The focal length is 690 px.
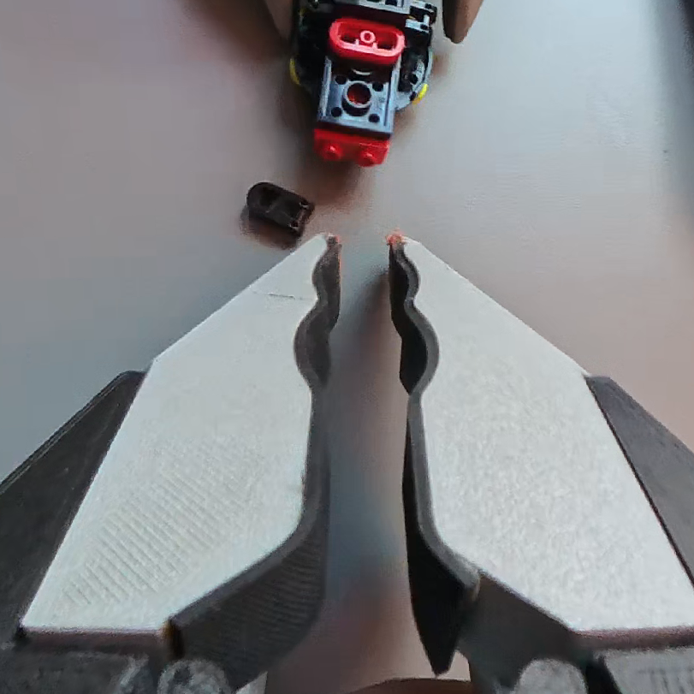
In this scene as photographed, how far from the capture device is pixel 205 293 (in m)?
0.152

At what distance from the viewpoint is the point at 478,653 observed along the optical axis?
74 millimetres

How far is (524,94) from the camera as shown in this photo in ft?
0.548

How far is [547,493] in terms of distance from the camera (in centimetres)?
7.8
